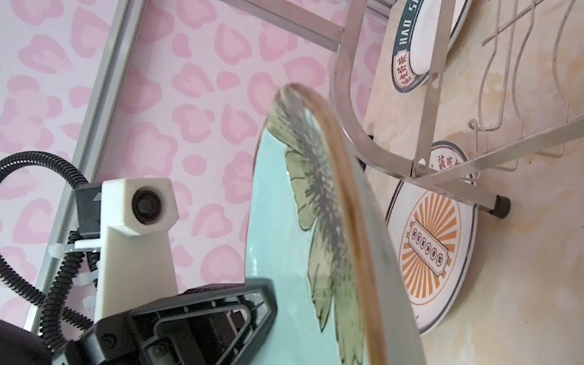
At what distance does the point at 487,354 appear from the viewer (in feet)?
0.831

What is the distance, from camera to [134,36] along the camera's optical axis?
0.706 metres

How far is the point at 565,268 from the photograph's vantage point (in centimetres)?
20.6

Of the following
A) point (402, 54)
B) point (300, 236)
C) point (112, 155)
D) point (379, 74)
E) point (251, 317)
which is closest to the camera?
point (300, 236)

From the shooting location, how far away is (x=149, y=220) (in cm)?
27.2

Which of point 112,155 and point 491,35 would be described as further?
point 112,155

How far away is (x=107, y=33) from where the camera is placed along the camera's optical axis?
0.735 m

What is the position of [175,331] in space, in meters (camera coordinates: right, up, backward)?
(-0.059, -0.076, -0.235)

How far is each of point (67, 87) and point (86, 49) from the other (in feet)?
0.201

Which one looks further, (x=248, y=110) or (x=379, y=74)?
(x=248, y=110)

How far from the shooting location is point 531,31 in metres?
0.298

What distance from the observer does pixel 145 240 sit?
0.897 feet

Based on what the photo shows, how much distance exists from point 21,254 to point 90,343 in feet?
1.872

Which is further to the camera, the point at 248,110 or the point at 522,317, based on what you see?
the point at 248,110

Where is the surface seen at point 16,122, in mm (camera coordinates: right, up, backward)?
(-385, 80, -721)

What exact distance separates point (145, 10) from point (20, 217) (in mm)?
351

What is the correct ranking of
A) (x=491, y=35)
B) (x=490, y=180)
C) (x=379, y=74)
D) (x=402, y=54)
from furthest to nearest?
(x=379, y=74) > (x=402, y=54) > (x=491, y=35) > (x=490, y=180)

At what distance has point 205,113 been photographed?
0.754m

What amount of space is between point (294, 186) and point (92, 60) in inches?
25.90

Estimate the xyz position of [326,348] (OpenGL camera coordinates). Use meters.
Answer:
(0.013, -0.057, -0.144)

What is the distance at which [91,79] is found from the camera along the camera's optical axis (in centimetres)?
73.3

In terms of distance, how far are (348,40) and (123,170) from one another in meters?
0.560

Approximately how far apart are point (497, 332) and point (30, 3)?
0.775 metres
